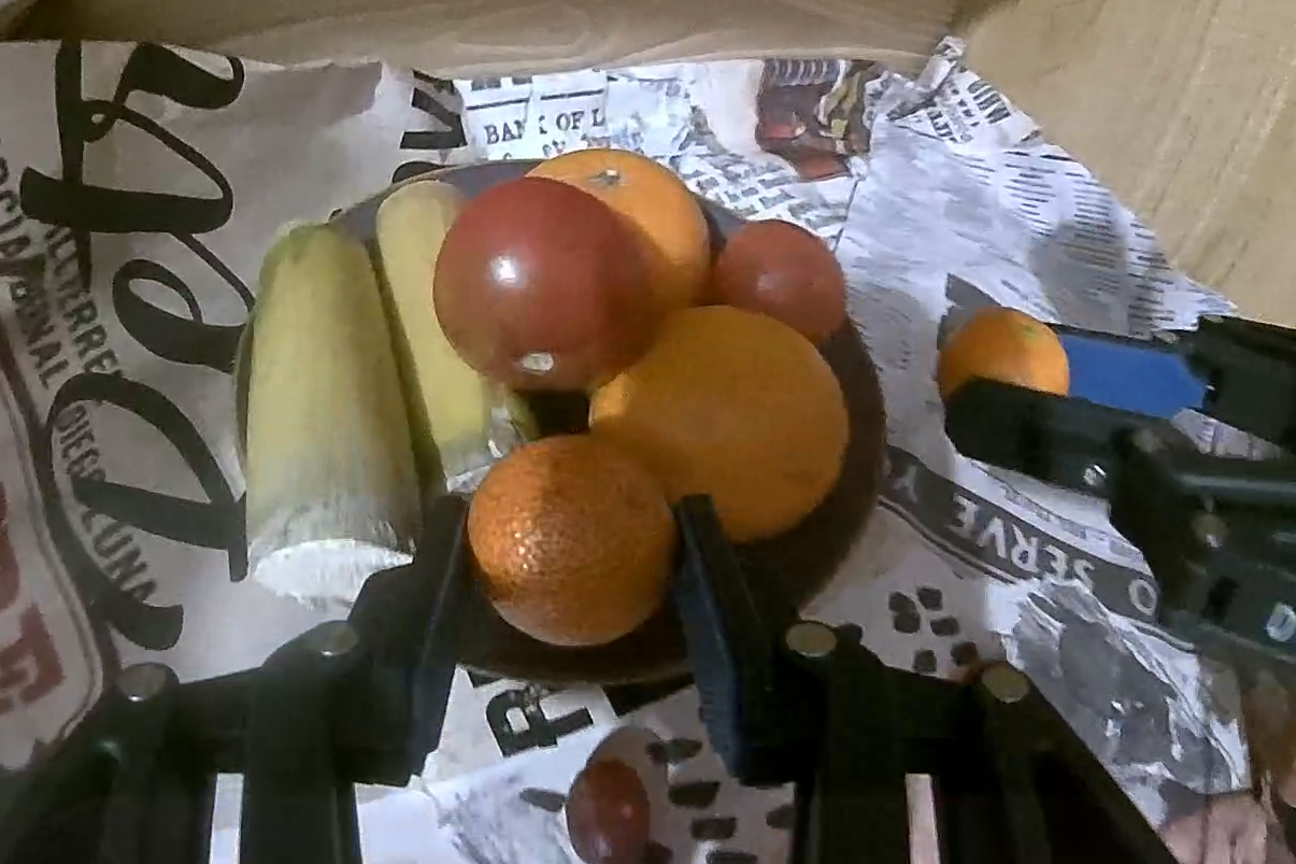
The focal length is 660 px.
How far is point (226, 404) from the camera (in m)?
0.184
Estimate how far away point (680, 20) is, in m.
0.305
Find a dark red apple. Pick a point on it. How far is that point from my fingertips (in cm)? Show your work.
Where the fingertips would meet: at (574, 518), depth ~ 13.1 cm
Dark red apple: at (542, 289), depth ~ 13.1 cm
Ahead = object depth - fingertip depth = 13.1 - 13.1 = 0.0 cm
Right of the fingertips ~ -0.6 cm
Down from the fingertips ~ -4.6 cm
Total distance = sqrt(ahead**2 + right**2 + down**2) = sqrt(0.0**2 + (-0.6)**2 + (-4.6)**2) = 4.6 cm
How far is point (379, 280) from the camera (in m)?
0.185
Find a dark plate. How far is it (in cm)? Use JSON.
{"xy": [805, 556], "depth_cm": 15.1}
